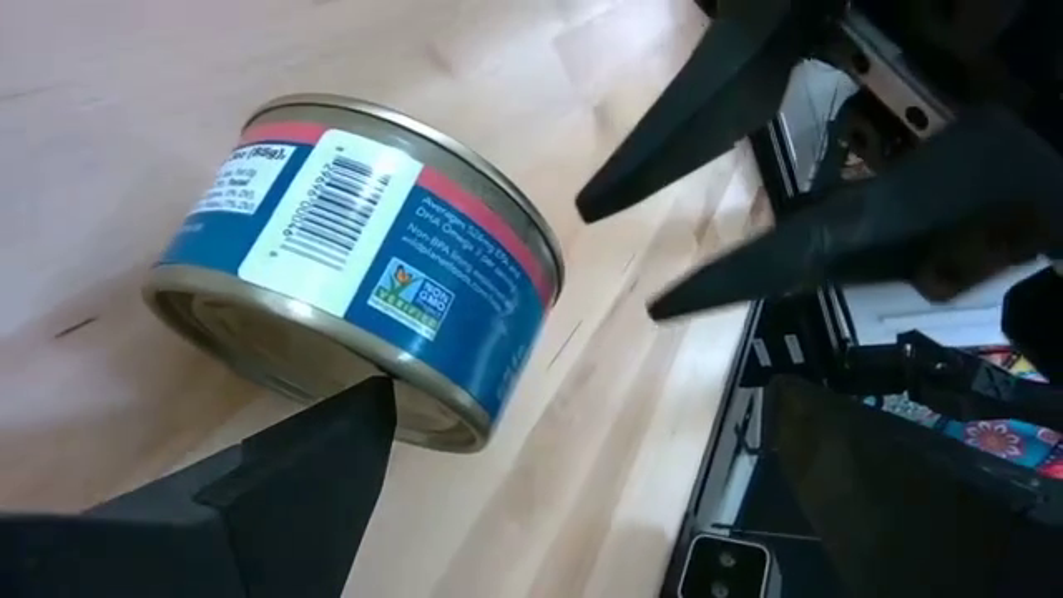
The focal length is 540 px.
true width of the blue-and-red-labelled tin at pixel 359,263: 69 mm
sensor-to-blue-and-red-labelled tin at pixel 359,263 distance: 91 mm
